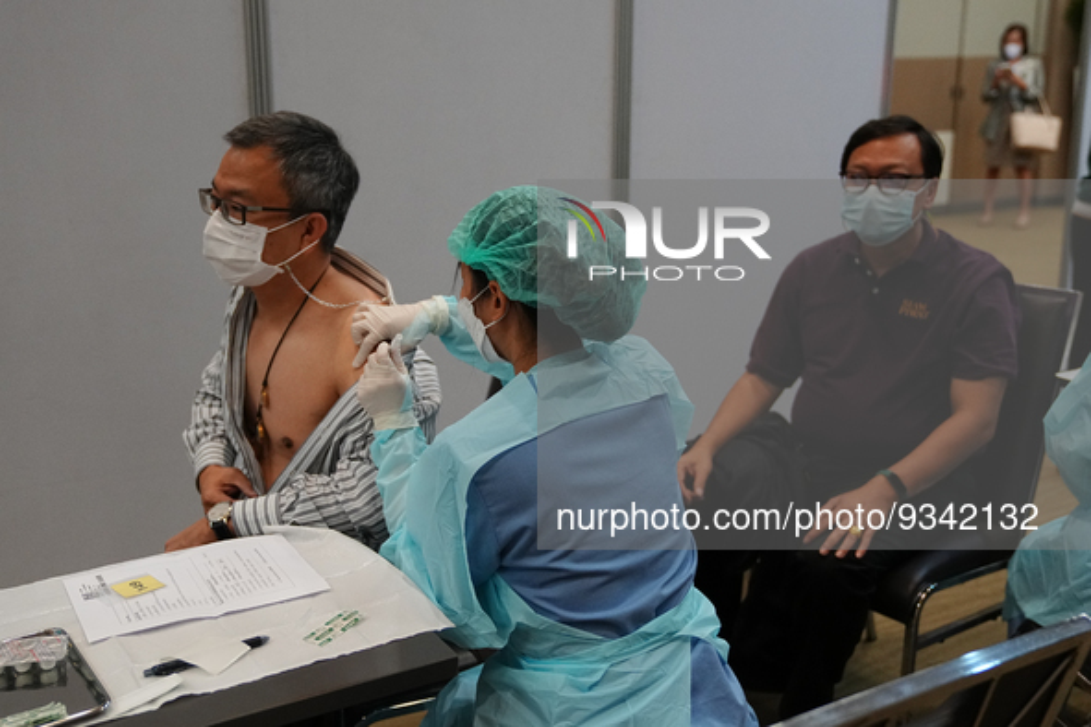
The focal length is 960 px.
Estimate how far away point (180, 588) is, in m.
1.282
